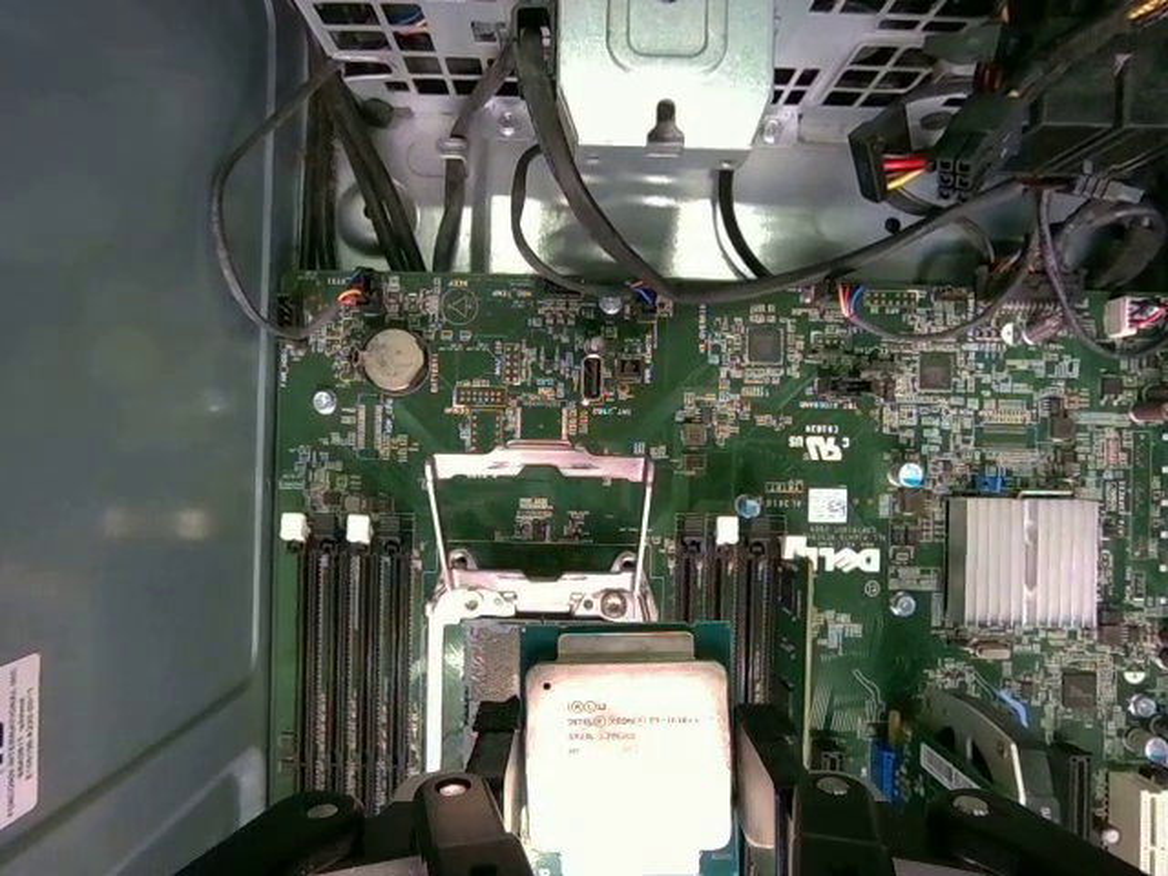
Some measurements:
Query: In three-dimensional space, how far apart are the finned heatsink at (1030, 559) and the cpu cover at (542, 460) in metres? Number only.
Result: 0.160
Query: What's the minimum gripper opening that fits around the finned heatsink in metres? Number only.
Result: 0.045
